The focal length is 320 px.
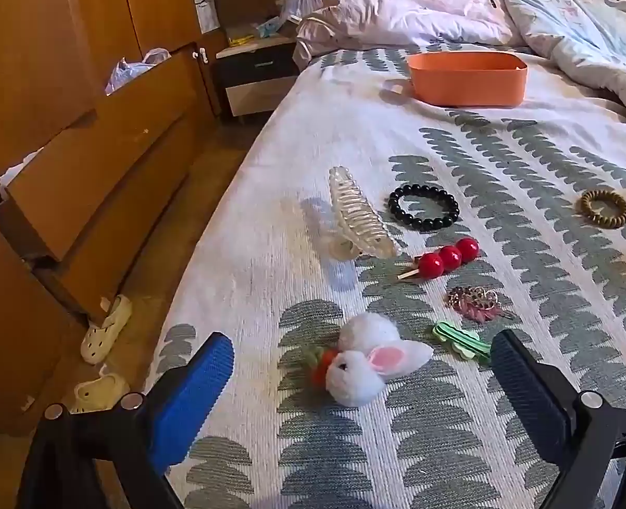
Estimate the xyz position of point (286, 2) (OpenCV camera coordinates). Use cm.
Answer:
(-15.2, -104.3, 104.1)

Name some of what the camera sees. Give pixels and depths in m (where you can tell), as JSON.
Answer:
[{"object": "black beaded bracelet", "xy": [423, 207]}, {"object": "bed", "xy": [459, 425], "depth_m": 0.147}, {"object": "pink-and-gold brooch", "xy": [474, 302], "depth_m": 0.198}, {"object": "wooden wardrobe drawers", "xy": [94, 175], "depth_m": 0.641}, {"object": "small green ridged clip", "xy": [461, 342], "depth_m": 0.180}, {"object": "orange plastic bin", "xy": [467, 78], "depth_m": 0.386}]

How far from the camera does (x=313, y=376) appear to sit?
17.9 centimetres

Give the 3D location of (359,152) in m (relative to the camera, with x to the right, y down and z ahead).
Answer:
(0.052, -0.118, 0.359)

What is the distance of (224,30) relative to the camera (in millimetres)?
1477

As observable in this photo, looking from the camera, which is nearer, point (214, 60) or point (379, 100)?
point (379, 100)

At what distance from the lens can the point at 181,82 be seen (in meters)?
0.948

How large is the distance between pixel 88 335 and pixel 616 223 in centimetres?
111.7

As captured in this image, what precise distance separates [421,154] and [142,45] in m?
1.188

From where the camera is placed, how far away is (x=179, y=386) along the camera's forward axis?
8.1 centimetres

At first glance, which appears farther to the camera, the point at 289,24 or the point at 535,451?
the point at 289,24

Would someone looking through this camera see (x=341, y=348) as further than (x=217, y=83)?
No

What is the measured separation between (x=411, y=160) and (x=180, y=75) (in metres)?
0.978

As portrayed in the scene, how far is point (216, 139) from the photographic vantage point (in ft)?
5.078

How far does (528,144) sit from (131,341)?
98.6 centimetres

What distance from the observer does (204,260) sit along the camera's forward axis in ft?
1.015

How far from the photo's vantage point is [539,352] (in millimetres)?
165

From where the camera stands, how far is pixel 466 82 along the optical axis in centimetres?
39.2
